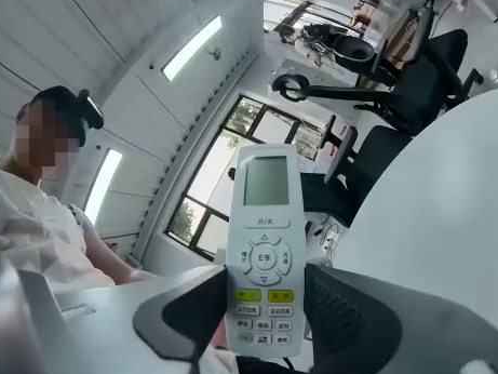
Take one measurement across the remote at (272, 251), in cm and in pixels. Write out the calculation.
True span ≈ 4.9 cm
Opposite edges: (225, 251), (306, 251)
Span in the image = 306 − 225 = 81 px
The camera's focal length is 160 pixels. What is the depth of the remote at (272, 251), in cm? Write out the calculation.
Depth = focal length × true span ÷ span in the image = 160 × 4.9 ÷ 81 = 9.7 cm
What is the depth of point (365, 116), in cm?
235.1
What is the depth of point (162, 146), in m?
2.482
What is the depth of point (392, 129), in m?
0.742
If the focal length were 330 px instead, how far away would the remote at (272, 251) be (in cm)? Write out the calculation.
Depth = focal length × true span ÷ span in the image = 330 × 4.9 ÷ 81 = 20.0 cm
